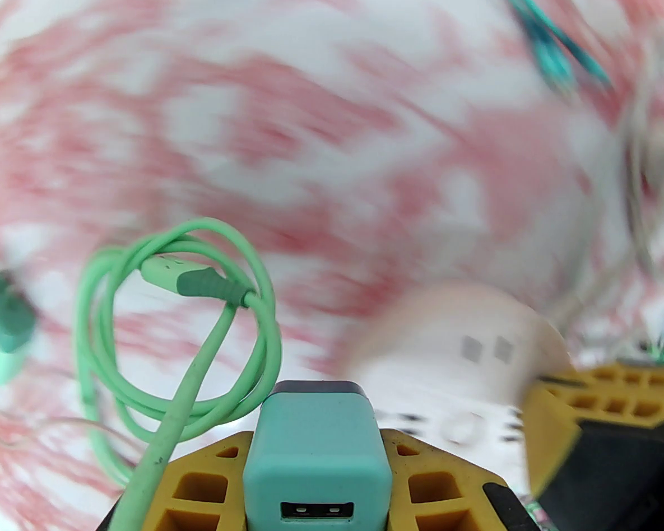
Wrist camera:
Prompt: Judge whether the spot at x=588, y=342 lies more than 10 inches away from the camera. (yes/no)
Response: no

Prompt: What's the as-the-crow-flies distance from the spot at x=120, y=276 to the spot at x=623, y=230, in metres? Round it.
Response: 0.23 metres

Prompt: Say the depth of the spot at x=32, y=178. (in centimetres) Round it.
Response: 13 centimetres

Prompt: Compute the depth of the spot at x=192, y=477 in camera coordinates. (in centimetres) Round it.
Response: 6 centimetres

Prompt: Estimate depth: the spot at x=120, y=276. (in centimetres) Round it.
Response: 14 centimetres

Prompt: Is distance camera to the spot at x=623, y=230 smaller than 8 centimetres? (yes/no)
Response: no

